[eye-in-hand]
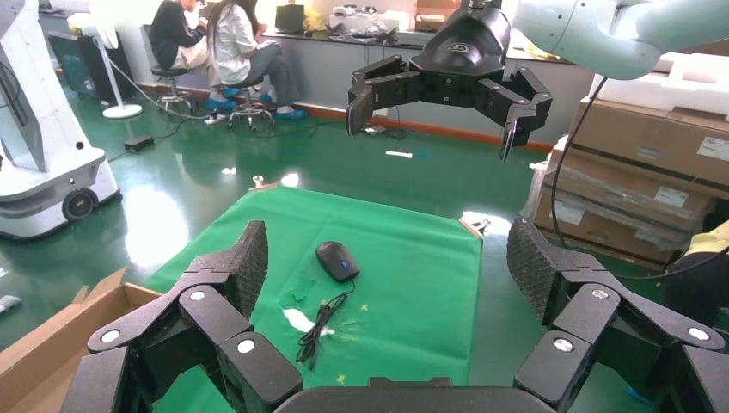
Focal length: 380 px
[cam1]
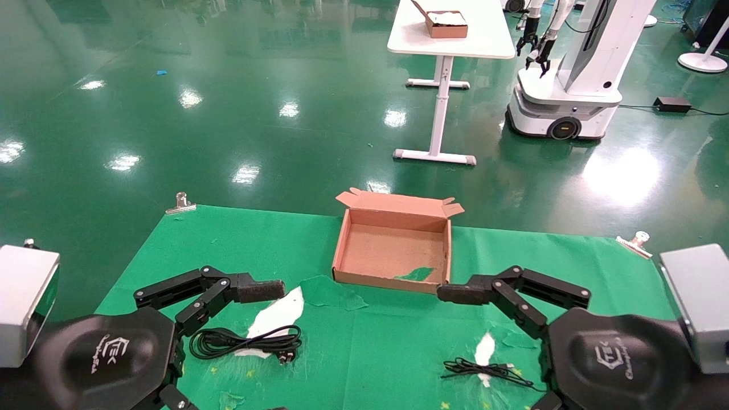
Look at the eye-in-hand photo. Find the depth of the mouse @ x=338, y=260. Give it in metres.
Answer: 0.723m
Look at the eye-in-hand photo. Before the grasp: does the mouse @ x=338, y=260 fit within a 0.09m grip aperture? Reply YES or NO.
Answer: YES
